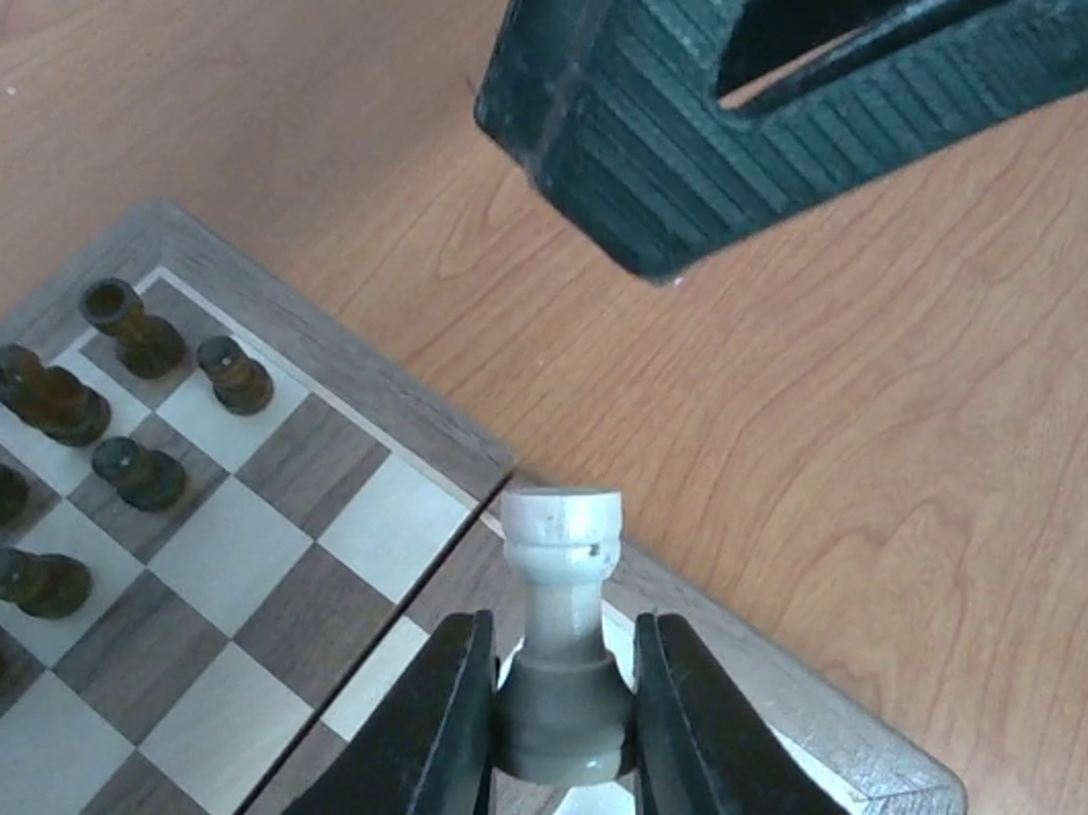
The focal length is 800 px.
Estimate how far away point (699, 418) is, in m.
0.259
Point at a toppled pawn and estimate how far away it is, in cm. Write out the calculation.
Location: (48, 398)
Opposite edges: (27, 423), (60, 369)
Apparent span = √((60 − 27)² + (423 − 369)²) = 63 px
Physical span ≈ 1.5 cm
Distance = focal length × physical span ÷ apparent span = 800 × 1.5 ÷ 63 = 19.0 cm
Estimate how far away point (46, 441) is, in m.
0.213
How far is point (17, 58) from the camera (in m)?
0.291
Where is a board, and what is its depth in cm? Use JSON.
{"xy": [144, 715], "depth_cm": 18.9}
